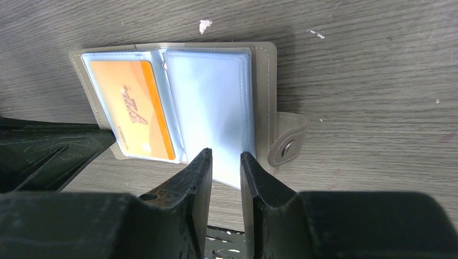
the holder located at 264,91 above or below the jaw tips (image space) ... Above
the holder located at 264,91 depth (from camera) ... 135 mm
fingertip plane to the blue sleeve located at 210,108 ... 23 mm
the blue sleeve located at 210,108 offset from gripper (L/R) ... Left by 9 mm
